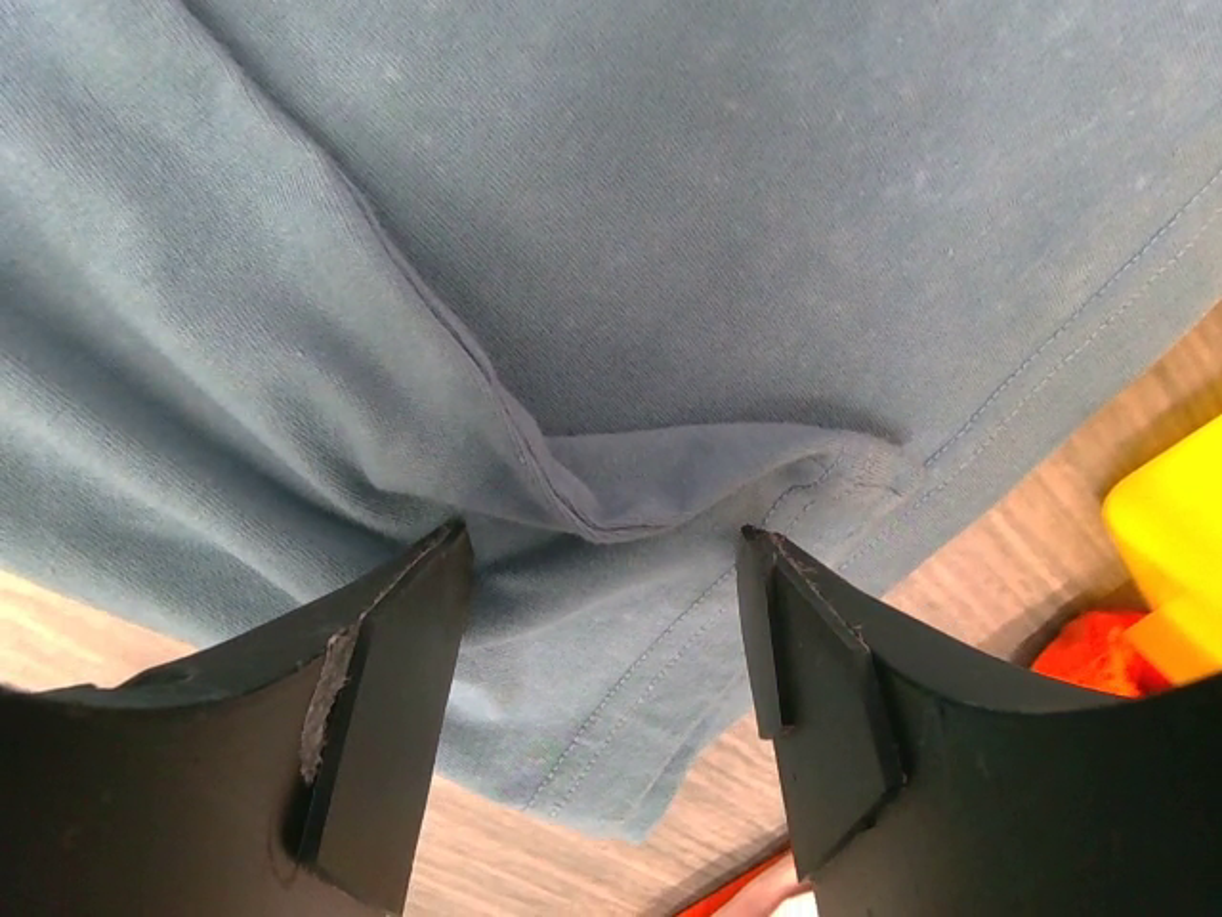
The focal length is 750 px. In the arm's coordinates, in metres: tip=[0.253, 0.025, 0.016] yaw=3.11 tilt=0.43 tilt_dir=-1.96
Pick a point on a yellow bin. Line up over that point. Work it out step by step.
Yellow bin: pixel (1165, 511)
Going straight down, the gripper lands at: (599, 548)
Offset right in the image ~ 0.118 m
Offset up in the image ~ 0.005 m
Image right, in the arm's axes = (cos(yaw), sin(yaw)) = (cos(3.11), sin(3.11)) = (-1.000, 0.032)
Image up, in the arm's axes = (-sin(yaw), cos(yaw)) = (-0.032, -1.000)
Move = offset right * image right + offset up * image up = 0.118 * (-1.000, 0.032) + 0.005 * (-0.032, -1.000) = (-0.118, -0.001) m
Target = tip + move = (0.253, 0.025) + (-0.118, -0.001) = (0.135, 0.024) m
Distance to move = sqrt((-0.118)**2 + (-0.001)**2) = 0.118 m
Lined up before moving (within 0.02 m)? 0.118 >= 0.02, so no
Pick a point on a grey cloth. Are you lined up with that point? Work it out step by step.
Grey cloth: pixel (617, 285)
Going straight down, the gripper lands at: (599, 548)
Offset right in the image ~ 0.003 m
Offset up in the image ~ 0.052 m
Image right, in the arm's axes = (cos(yaw), sin(yaw)) = (cos(3.11), sin(3.11)) = (-1.000, 0.032)
Image up, in the arm's axes = (-sin(yaw), cos(yaw)) = (-0.032, -1.000)
Move = offset right * image right + offset up * image up = 0.003 * (-1.000, 0.032) + 0.052 * (-0.032, -1.000) = (-0.005, -0.052) m
Target = tip + move = (0.253, 0.025) + (-0.005, -0.052) = (0.248, -0.027) m
Distance to move = sqrt((-0.005)**2 + (-0.052)**2) = 0.052 m
Lined up (within 0.02 m)? 0.052 >= 0.02, so no
